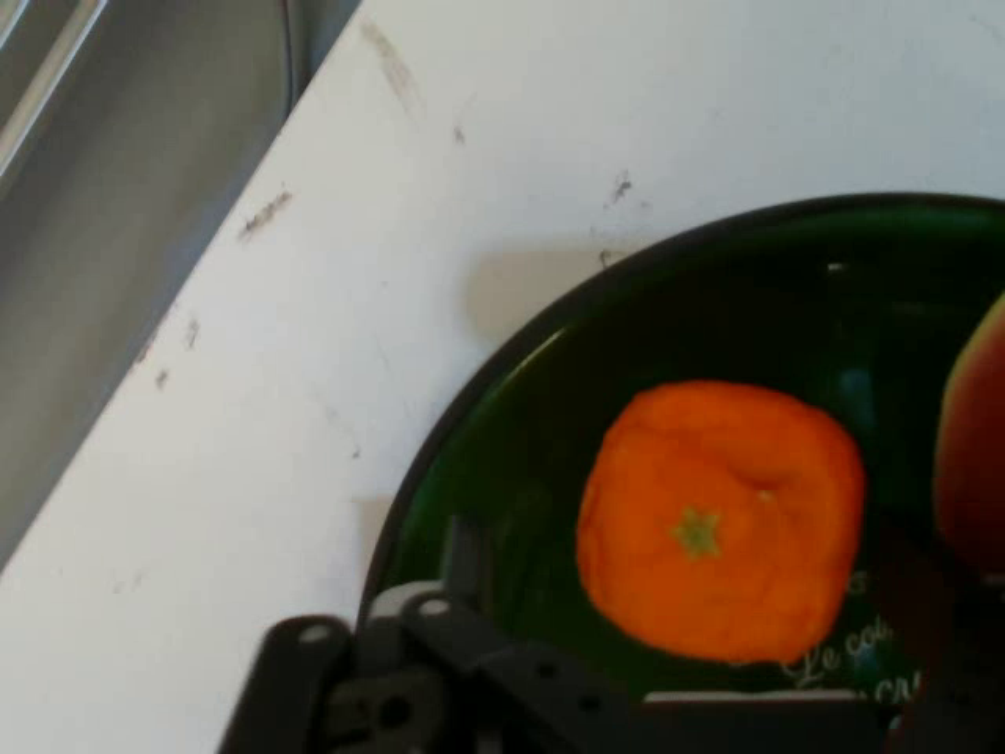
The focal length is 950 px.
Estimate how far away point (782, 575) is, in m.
0.183
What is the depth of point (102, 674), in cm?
24.2
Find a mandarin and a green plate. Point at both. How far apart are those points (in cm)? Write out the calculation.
Mandarin: pixel (724, 519), depth ≈ 18.5 cm
Green plate: pixel (503, 424), depth ≈ 20.2 cm
Difference across the image ≈ 4.6 cm
Depth difference = 20.2 - 18.5 = 1.7 cm
Distance = sqrt(difference across the image^2 + depth difference^2) = sqrt(4.6^2 + 1.7^2) = 4.9 cm
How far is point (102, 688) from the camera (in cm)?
24.2
